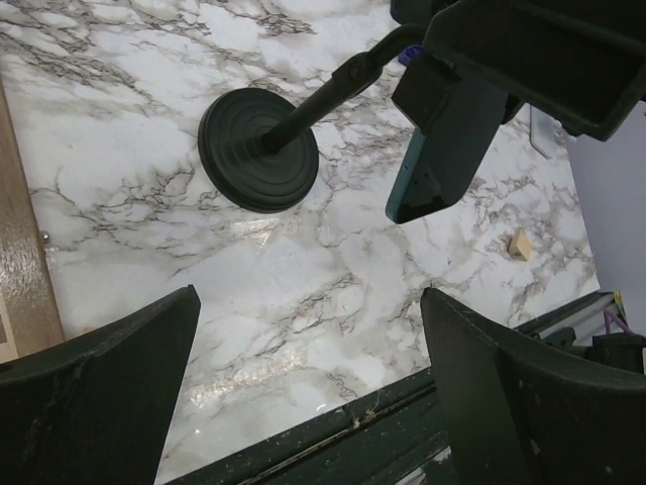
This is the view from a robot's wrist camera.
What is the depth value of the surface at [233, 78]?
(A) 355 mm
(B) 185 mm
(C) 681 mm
(A)
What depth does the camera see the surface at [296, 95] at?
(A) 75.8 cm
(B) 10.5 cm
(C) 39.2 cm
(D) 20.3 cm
(C)
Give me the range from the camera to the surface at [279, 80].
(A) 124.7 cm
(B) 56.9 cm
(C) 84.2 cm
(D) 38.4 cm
(D)
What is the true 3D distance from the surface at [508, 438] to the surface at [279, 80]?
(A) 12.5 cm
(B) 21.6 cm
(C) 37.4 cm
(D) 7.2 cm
(C)
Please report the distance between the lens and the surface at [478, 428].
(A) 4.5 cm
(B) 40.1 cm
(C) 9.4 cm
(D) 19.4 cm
(C)
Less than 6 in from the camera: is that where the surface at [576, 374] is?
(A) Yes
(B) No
(A)
